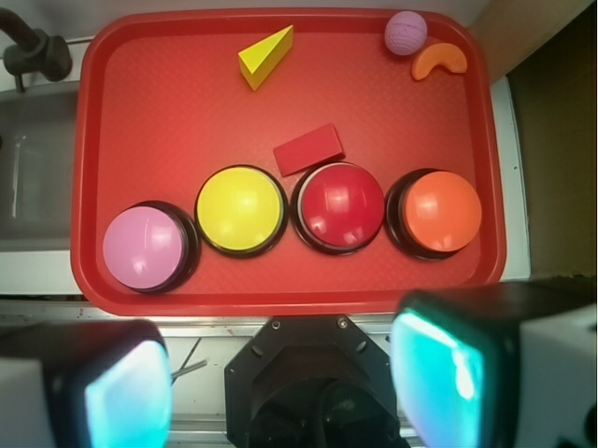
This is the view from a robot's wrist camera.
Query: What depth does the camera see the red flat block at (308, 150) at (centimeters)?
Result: 29.0 centimetres
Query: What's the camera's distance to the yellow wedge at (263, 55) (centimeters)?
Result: 27.8 centimetres
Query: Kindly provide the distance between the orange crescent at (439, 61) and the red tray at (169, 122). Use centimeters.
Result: 28.0 centimetres
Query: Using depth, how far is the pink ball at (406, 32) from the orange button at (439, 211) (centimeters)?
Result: 17.2 centimetres
